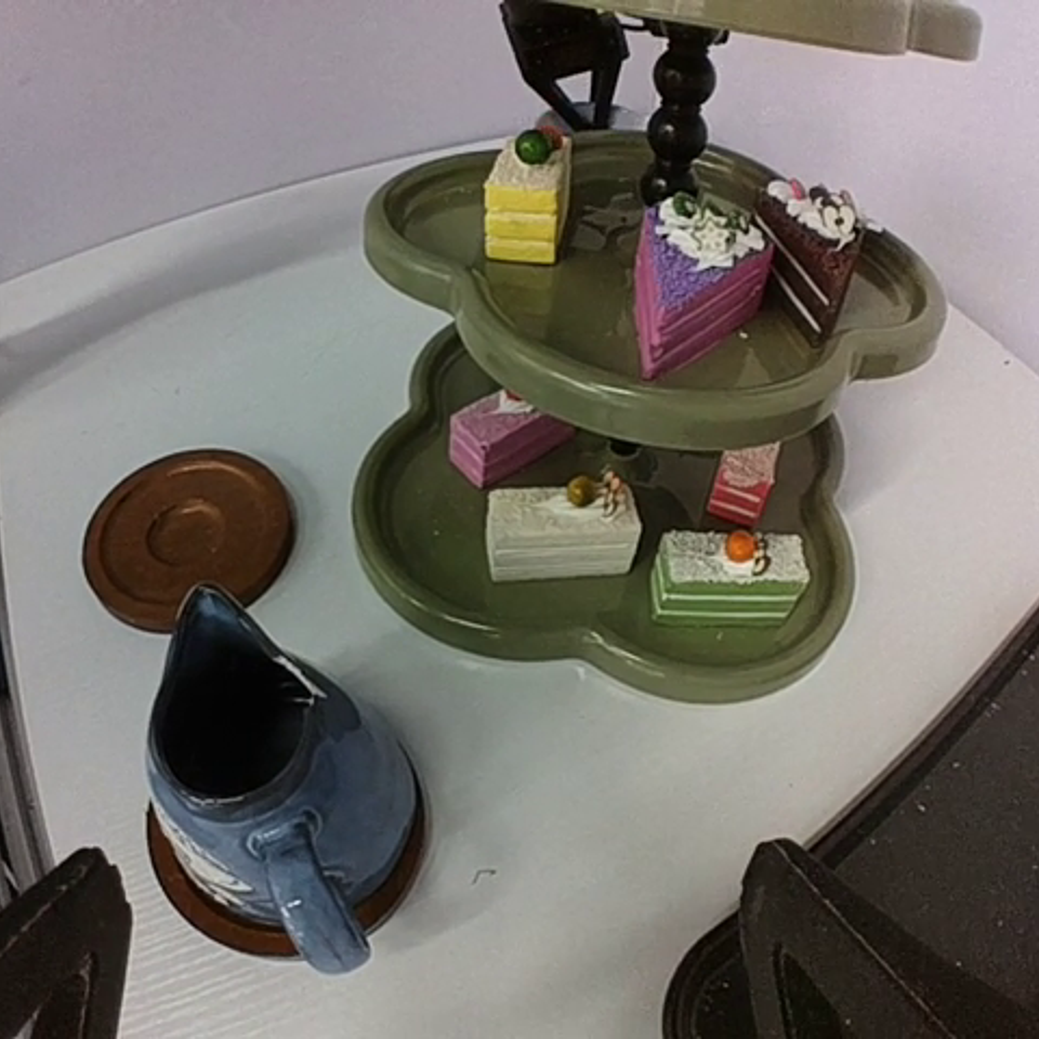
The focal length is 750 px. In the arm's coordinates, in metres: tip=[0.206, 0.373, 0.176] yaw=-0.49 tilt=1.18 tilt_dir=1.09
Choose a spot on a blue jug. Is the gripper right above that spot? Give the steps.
Blue jug: pixel (271, 791)
Going straight down, the gripper lands at: (447, 999)
Gap right in the image ≈ -0.046 m
Gap up in the image ≈ 0.047 m
Image right, in the arm's axes = (cos(yaw), sin(yaw)) = (cos(-0.49), sin(-0.49)) = (0.882, -0.471)
Image up, in the arm's axes = (-sin(yaw), cos(yaw)) = (0.471, 0.882)
Move = gap right × image right + gap up × image up = -0.046 × (0.882, -0.471) + 0.047 × (0.471, 0.882) = (-0.018, 0.063) m
Target = tip + move = (0.206, 0.373) + (-0.018, 0.063) = (0.188, 0.436) m
Length of the move = √((-0.018)² + 0.063²) = 0.066 m
Lined up (within 0.02 m)? 0.066 ≥ 0.02, so no
